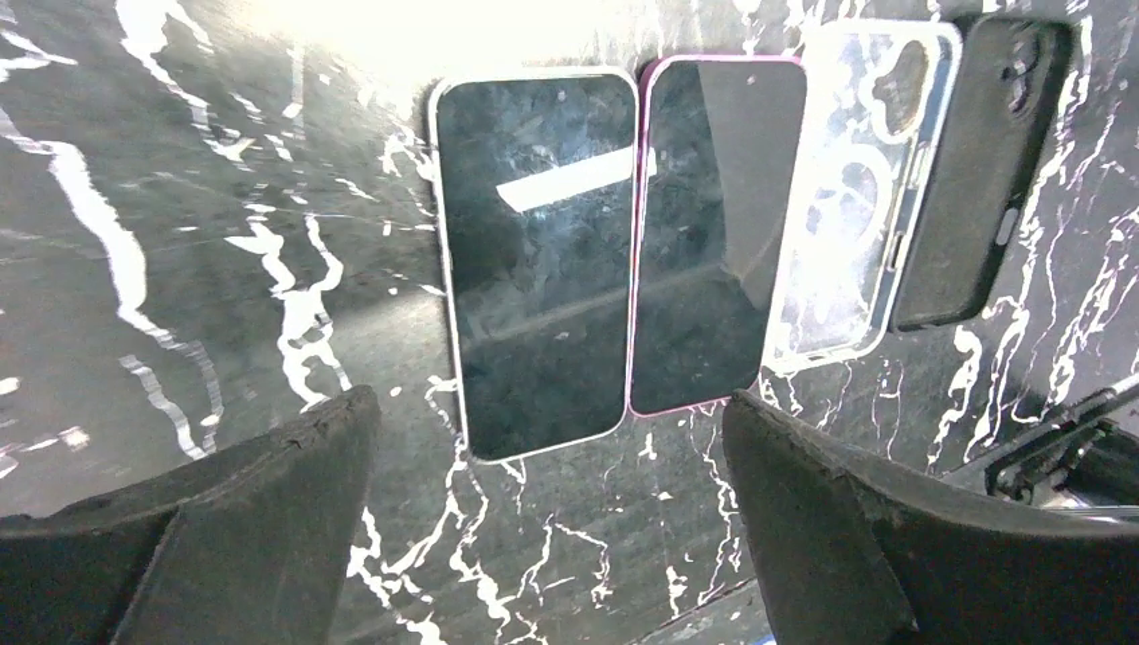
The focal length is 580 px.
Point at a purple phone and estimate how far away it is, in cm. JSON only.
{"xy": [721, 121], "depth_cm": 21.4}
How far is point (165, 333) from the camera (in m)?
0.179
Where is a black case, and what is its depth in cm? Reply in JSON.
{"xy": [1018, 47], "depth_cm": 26.6}
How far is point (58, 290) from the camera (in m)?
0.165
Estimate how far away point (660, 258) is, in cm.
23.0
